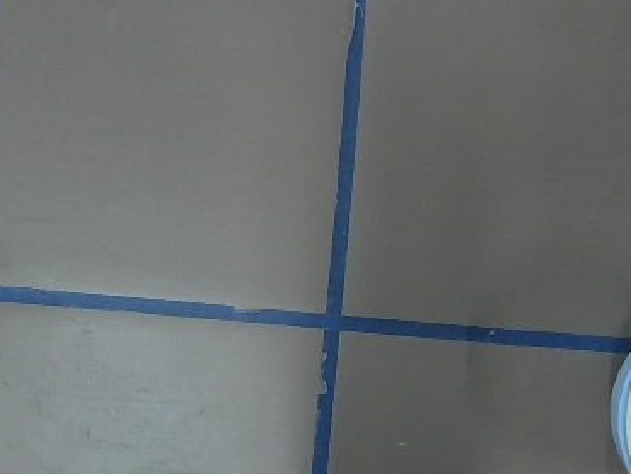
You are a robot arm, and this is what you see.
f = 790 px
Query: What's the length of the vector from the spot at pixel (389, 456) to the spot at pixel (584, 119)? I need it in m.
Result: approx. 0.246 m
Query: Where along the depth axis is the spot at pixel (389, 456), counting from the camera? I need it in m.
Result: approx. 0.505 m
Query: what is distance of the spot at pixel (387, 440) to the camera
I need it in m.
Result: approx. 0.505 m
